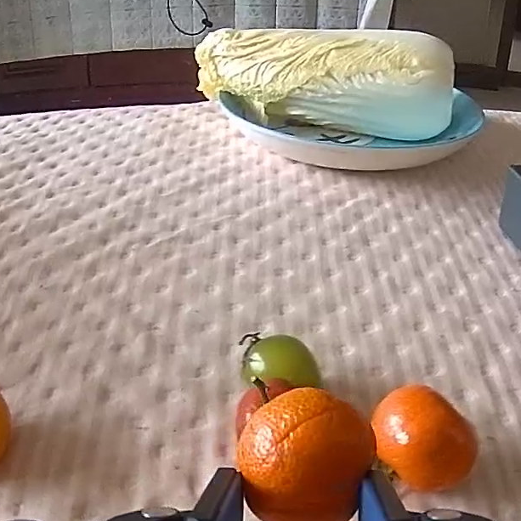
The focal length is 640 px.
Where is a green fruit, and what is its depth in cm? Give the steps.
Location: (272, 358)
Opposite edges: (242, 358), (315, 361)
Apparent size = sqrt((315 - 242)^2 + (361 - 358)^2) = 73 px
True size ≈ 2.9 cm
Depth = focal length * true size / apparent size = 640 * 2.9 / 73 = 25.4 cm
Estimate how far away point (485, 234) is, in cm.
37.4
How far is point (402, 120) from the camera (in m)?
0.433
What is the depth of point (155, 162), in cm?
42.9
